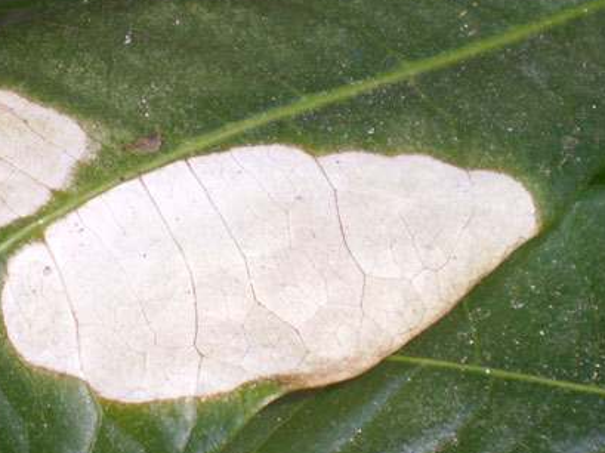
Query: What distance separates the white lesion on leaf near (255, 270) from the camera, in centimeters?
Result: 17.0 cm
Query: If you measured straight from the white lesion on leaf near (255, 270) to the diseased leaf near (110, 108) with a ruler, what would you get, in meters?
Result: 0.025 m
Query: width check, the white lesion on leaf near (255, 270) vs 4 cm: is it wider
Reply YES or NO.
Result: NO
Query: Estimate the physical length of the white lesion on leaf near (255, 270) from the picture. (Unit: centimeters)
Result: 6.2 cm
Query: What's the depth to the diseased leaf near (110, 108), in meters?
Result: 0.173 m
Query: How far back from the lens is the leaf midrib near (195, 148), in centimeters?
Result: 17.1 cm
